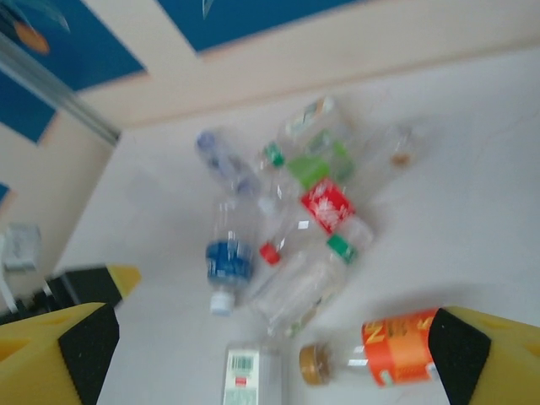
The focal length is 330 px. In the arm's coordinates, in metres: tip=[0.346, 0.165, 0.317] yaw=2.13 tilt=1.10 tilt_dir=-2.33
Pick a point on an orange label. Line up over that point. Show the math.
Orange label: at (398, 353)
Going straight down, the gripper lands at: (402, 387)
Error right in the image: about 0.005 m
Error up in the image: about 0.024 m
Image right, in the arm's axes = (cos(yaw), sin(yaw)) = (cos(2.13), sin(2.13)) = (-0.531, 0.848)
Image up, in the arm's axes = (-sin(yaw), cos(yaw)) = (-0.848, -0.531)
Move = error right * image right + error up * image up = 0.005 * (-0.531, 0.848) + 0.024 * (-0.848, -0.531) = (-0.023, -0.009) m
Goal = tip + move = (0.346, 0.165) + (-0.023, -0.009) = (0.323, 0.156) m
Length of the move = sqrt((-0.023)^2 + (-0.009)^2) = 0.025 m
Lined up already (within 0.02 m)? 0.025 >= 0.02, so no
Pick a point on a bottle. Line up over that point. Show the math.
Bottle: at (229, 249)
Going straight down, the gripper lands at: (402, 387)
Error right in the image: about -0.179 m
Error up in the image: about 0.161 m
Image right, in the arm's axes = (cos(yaw), sin(yaw)) = (cos(2.13), sin(2.13)) = (-0.531, 0.848)
Image up, in the arm's axes = (-sin(yaw), cos(yaw)) = (-0.848, -0.531)
Move = error right * image right + error up * image up = -0.179 * (-0.531, 0.848) + 0.161 * (-0.848, -0.531) = (-0.041, -0.237) m
Goal = tip + move = (0.346, 0.165) + (-0.041, -0.237) = (0.305, -0.072) m
Length of the move = sqrt((-0.041)^2 + (-0.237)^2) = 0.241 m
Lined up already (within 0.02 m)? 0.241 >= 0.02, so no
